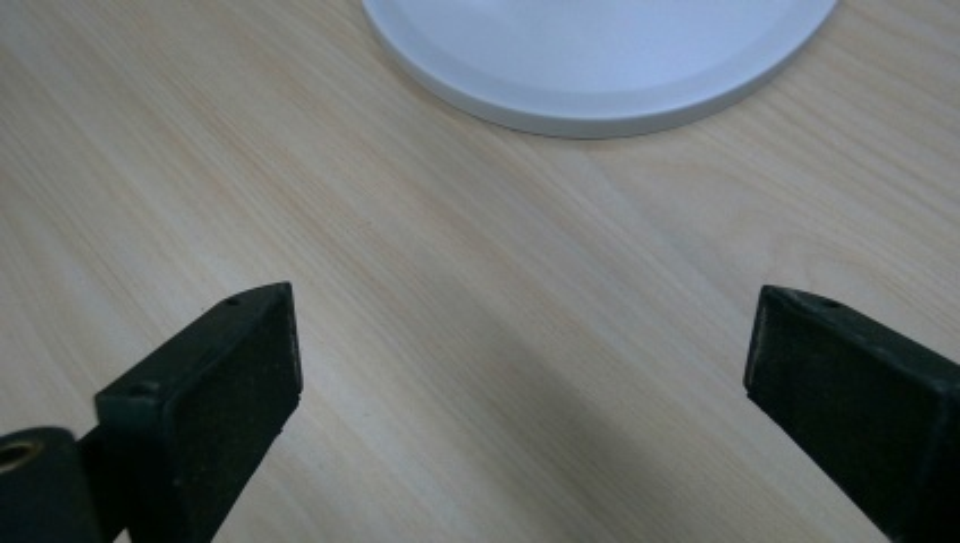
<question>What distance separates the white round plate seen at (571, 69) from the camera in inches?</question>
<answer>Roughly 7.3 inches from the viewpoint.</answer>
